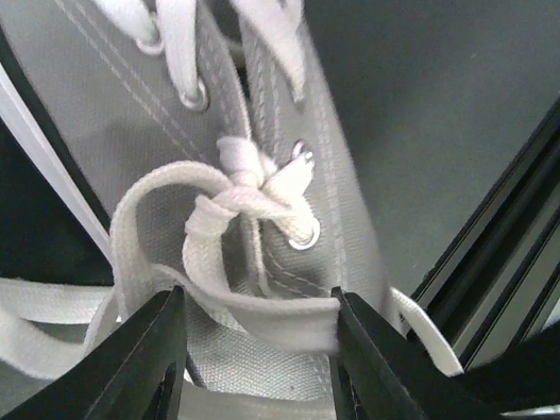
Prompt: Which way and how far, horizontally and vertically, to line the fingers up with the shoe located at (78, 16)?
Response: left by 4.1 cm, up by 6.2 cm

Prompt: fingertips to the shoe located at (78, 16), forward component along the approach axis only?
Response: 2.7 cm

